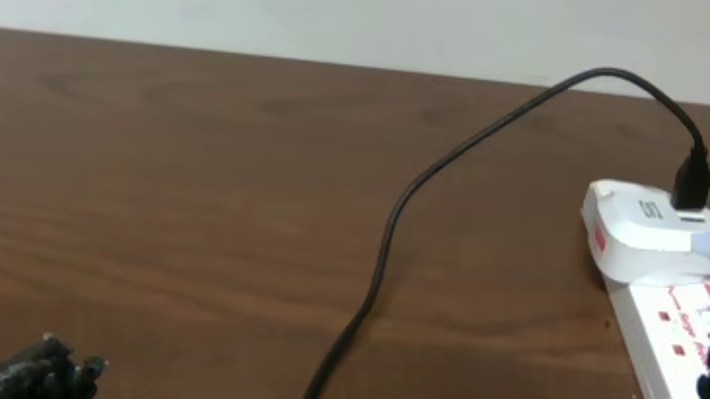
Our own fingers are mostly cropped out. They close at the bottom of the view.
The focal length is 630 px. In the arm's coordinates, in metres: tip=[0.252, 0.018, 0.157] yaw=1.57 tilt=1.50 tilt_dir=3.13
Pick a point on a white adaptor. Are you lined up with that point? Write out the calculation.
White adaptor: at (664, 250)
Where the gripper would land if lowered straight down: below the image
Offset right in the image ≈ 0.156 m
Offset up in the image ≈ 0.194 m
Image right, in the arm's axes = (cos(yaw), sin(yaw)) = (cos(1.57), sin(1.57)) = (0.001, 1.000)
Image up, in the arm's axes = (-sin(yaw), cos(yaw)) = (-1.000, 0.001)
Move = offset right × image right + offset up × image up = 0.156 × (0.001, 1.000) + 0.194 × (-1.000, 0.001) = (-0.194, 0.156) m
Goal = tip + move = (0.252, 0.018) + (-0.194, 0.156) = (0.058, 0.174) m
Length of the move = √((-0.194)² + 0.156²) = 0.249 m
Lined up (within 0.02 m)? 0.249 ≥ 0.02, so no
